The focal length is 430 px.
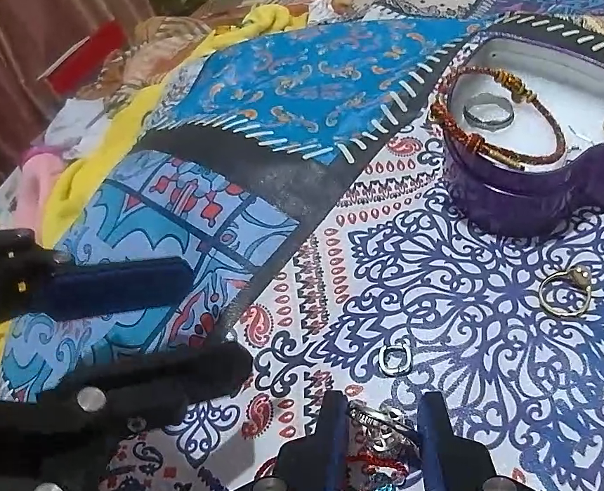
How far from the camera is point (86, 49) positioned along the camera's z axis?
1.068m

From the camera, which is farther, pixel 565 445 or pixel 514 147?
pixel 514 147

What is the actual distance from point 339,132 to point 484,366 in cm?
14.3

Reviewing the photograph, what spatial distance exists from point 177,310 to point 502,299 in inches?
5.21

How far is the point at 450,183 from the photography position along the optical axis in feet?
0.546

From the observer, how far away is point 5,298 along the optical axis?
0.115m

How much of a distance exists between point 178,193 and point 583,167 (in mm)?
181

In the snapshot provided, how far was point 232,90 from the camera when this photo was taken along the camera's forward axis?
297 millimetres

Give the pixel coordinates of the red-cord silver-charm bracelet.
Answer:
[379,470]

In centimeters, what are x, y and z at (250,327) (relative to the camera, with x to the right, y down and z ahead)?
(-2.1, 3.1, 16.7)

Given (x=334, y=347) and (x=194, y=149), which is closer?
(x=334, y=347)

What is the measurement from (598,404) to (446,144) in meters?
0.107

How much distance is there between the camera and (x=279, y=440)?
0.423 ft

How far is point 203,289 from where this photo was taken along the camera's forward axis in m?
0.181

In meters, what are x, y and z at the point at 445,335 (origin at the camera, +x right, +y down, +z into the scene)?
(0.046, 0.029, 0.132)

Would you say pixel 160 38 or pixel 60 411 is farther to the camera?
pixel 160 38

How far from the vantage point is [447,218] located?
16.6cm

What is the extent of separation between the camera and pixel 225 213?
0.642 feet
